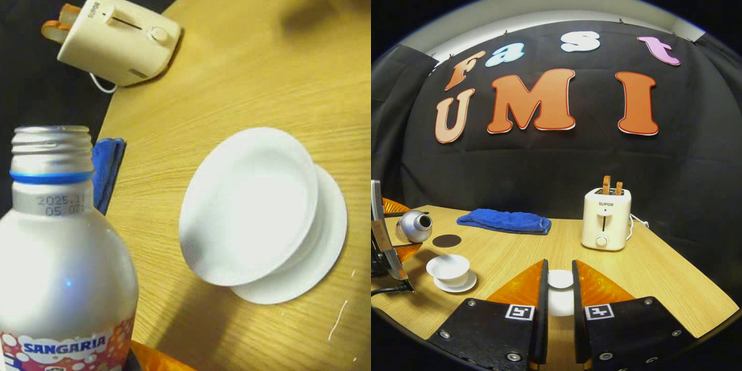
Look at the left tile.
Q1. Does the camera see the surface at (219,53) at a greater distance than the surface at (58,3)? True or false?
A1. false

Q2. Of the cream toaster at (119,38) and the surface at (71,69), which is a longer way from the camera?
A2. surface at (71,69)

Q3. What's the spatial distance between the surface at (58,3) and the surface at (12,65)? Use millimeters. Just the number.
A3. 179

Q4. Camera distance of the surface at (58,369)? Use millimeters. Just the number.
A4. 69

